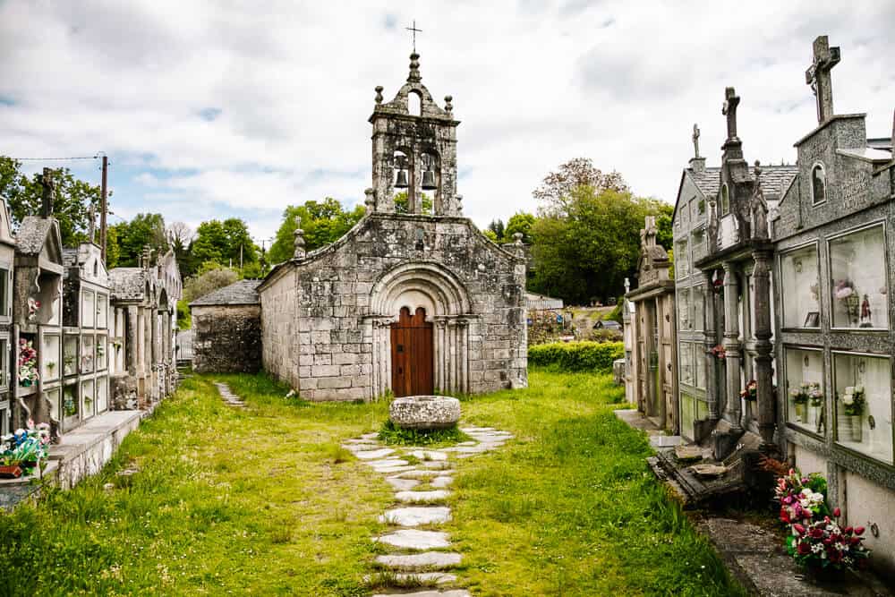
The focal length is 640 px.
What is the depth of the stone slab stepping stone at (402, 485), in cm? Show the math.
Edges: (385, 479), (420, 483)
True span ≈ 40.4 cm
Span in pixels = √((420 - 385)² + (483 - 479)²) = 35 px
Distance = focal length × true span / span in pixels = 640 × 40.4 / 35 = 738.7 cm
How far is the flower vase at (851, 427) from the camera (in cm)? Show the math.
Edges: (844, 414), (844, 443)
True span ≈ 20.1 cm
Span in pixels = 443 - 414 = 29 px
Distance = focal length × true span / span in pixels = 640 × 20.1 / 29 = 443.6 cm
